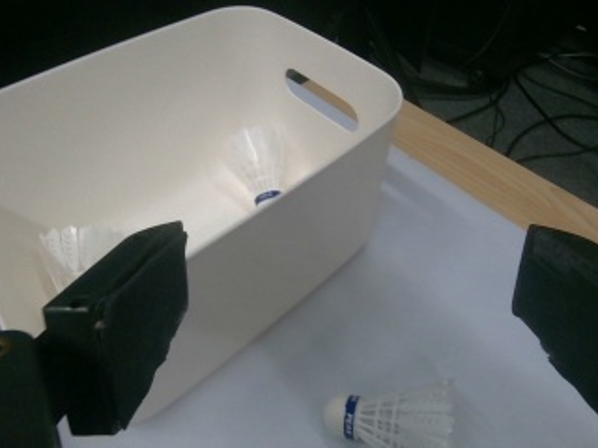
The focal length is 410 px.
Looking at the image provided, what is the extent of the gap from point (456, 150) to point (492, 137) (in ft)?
3.599

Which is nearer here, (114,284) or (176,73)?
(114,284)

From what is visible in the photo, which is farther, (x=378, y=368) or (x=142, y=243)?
(x=378, y=368)

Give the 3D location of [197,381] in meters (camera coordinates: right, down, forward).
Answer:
(-0.068, 0.105, 0.272)

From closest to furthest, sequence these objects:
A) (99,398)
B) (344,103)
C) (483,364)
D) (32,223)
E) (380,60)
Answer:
1. (99,398)
2. (483,364)
3. (32,223)
4. (344,103)
5. (380,60)

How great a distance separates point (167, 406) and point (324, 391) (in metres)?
0.107

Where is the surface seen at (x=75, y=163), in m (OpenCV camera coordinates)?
(-0.168, -0.046, 0.308)

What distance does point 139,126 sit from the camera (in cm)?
32.7

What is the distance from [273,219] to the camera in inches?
7.98

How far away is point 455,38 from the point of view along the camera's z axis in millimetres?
1406

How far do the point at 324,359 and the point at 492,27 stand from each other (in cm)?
137.8

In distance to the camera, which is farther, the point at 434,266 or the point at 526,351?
the point at 434,266

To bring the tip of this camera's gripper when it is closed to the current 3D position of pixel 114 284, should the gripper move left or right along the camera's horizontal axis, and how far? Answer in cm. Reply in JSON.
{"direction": "left", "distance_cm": 4.2}

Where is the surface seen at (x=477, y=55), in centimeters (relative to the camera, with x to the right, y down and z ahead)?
(61.0, -57.8, 136.5)

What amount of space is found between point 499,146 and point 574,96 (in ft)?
1.511

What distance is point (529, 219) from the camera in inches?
15.38

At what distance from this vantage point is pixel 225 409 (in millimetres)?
274

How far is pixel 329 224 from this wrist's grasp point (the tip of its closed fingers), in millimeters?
145

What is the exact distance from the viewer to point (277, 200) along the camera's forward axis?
19.3 cm

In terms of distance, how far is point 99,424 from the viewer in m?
0.067

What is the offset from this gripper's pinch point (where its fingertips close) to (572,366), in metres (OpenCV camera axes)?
(0.039, 0.020, -0.038)

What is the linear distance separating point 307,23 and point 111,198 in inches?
51.78

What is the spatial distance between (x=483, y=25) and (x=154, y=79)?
4.390 ft

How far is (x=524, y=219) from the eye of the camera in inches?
15.40

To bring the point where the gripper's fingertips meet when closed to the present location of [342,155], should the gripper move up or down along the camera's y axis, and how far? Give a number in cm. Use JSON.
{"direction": "up", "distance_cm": 4.2}

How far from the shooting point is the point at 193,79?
0.335 m

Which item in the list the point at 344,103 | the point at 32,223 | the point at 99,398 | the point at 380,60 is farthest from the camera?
the point at 380,60
